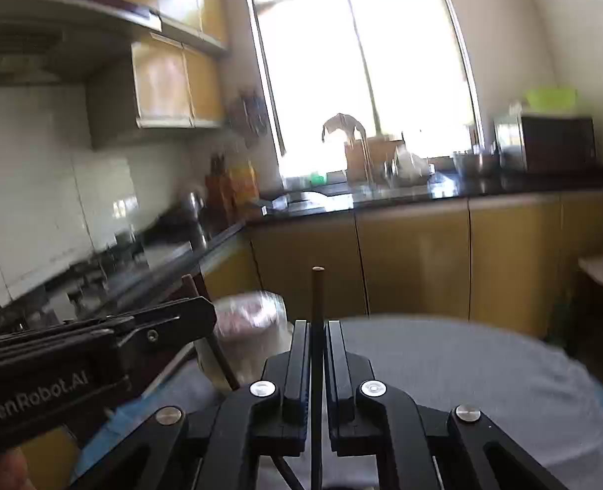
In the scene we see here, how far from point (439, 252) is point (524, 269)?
1.264 ft

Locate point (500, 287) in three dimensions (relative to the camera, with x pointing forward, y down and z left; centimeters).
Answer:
(102.6, 16.7, -79.6)

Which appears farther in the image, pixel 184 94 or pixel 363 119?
pixel 363 119

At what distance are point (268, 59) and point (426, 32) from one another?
3.030 ft

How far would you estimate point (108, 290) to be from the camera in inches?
26.06

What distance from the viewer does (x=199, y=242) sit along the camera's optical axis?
101.8 cm

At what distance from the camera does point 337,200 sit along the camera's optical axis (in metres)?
1.21

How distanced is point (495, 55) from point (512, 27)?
257 mm

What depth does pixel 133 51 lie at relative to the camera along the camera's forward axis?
0.88m

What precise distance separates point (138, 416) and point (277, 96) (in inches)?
65.62

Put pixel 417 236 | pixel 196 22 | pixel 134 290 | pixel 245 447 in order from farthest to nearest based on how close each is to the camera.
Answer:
pixel 196 22 → pixel 417 236 → pixel 134 290 → pixel 245 447

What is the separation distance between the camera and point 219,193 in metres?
1.63

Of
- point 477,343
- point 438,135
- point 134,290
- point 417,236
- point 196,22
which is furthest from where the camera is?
point 438,135

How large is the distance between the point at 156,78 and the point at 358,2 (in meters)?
1.19

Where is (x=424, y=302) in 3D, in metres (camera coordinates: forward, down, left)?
(1.126, 0.228, -0.488)

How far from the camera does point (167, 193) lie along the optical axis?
154.1 centimetres

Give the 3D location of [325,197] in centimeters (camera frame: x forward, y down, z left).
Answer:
(131.2, -20.4, -10.4)

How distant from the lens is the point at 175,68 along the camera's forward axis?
1.16 meters

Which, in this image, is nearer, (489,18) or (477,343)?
(477,343)

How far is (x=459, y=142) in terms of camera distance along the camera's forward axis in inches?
57.43

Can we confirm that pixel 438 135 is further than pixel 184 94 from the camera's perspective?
Yes

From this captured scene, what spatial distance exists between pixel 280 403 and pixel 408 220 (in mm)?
1051

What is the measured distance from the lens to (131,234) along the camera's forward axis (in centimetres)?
110.2
